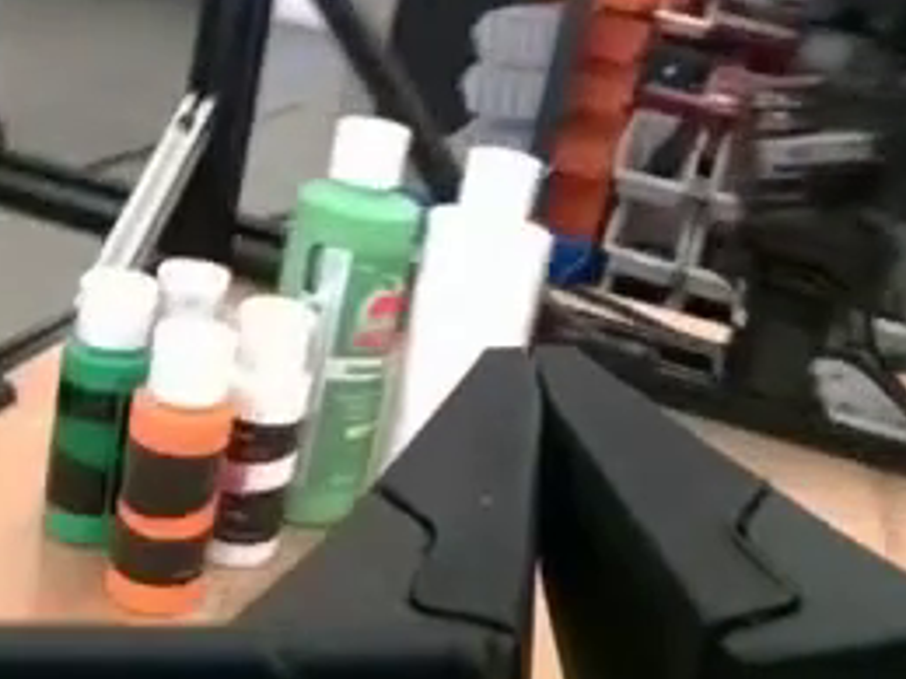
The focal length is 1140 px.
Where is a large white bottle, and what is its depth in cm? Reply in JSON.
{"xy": [484, 264], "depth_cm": 43.0}
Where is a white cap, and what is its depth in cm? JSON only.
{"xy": [365, 138], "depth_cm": 43.4}
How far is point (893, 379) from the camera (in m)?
0.654
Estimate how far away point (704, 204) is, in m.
2.149
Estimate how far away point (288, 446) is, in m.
0.417
